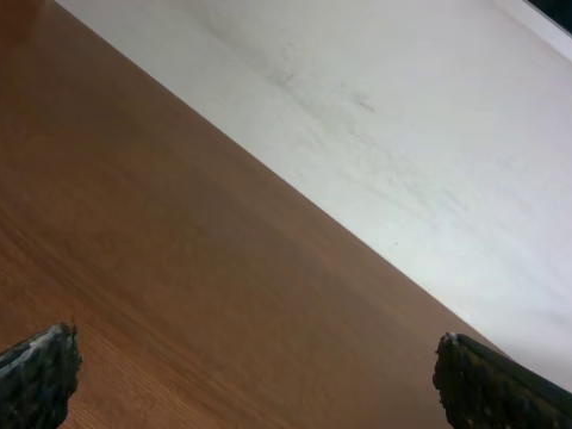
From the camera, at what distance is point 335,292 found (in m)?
0.49

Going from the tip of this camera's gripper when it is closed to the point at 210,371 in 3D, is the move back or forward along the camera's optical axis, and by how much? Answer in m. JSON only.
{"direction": "forward", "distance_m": 0.201}

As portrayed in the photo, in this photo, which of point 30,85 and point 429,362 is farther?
point 429,362

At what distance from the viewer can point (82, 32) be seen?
2.000 feet

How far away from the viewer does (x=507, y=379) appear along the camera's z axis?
0.08 meters

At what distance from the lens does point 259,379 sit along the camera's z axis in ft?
1.04

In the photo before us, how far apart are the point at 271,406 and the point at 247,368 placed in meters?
0.04

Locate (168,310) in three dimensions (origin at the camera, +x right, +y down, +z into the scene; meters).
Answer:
(-0.097, 0.079, 0.313)

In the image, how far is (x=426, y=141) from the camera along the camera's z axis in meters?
0.58

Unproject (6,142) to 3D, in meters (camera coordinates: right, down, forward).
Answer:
(-0.257, -0.066, 0.340)

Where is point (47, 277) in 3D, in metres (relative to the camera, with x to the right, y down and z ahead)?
(-0.173, 0.045, 0.269)

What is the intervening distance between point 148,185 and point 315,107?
29.7cm

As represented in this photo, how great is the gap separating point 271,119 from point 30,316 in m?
0.46

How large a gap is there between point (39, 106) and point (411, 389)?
51.6 centimetres

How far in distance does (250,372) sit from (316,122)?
1.333 feet

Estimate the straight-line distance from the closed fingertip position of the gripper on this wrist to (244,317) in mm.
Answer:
276

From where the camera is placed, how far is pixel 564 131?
53.4cm

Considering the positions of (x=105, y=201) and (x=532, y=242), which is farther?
(x=532, y=242)

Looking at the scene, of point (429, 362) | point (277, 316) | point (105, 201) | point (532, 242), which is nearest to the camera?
point (105, 201)

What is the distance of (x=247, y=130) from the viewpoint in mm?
639

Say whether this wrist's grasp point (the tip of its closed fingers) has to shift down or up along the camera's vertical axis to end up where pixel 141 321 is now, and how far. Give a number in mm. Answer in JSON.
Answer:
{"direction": "down", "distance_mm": 48}

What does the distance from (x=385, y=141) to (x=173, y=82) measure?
0.36 m

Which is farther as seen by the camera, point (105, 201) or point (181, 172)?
point (181, 172)

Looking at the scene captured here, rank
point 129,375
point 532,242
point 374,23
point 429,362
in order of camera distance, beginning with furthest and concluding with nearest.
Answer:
1. point 532,242
2. point 374,23
3. point 429,362
4. point 129,375

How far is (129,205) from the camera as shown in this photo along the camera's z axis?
378 mm

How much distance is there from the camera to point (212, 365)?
0.30 m

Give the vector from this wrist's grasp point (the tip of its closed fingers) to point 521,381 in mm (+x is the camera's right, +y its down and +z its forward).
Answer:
(49, -3, -22)
